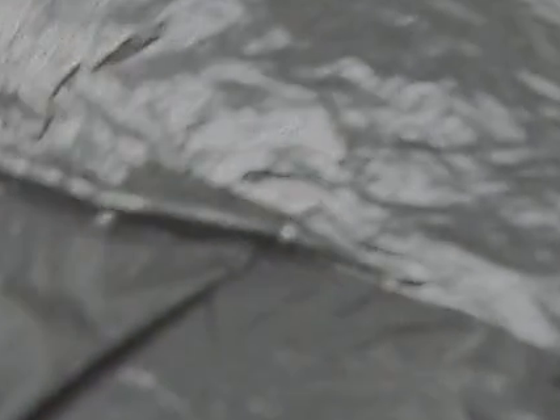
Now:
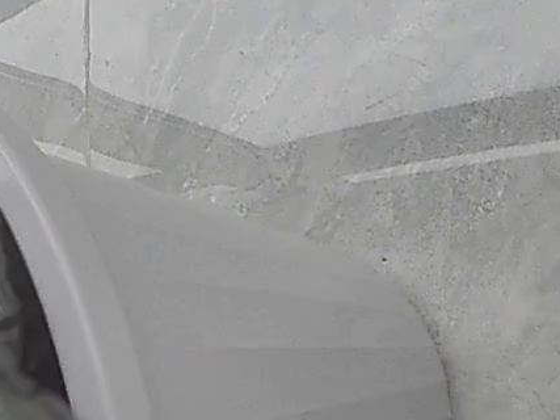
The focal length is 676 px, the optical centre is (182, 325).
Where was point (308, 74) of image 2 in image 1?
out of view
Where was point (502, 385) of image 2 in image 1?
out of view
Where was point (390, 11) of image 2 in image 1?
out of view
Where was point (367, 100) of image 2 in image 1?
out of view
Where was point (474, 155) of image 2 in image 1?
out of view
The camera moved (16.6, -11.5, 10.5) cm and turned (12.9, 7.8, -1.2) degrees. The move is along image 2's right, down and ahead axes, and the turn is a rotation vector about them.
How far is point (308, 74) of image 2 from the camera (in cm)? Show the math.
In image 1: out of view, so can't triangulate
Depth ≈ 35.4 cm
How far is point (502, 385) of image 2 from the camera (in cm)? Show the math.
In image 1: out of view, so can't triangulate
Depth ≈ 29.0 cm
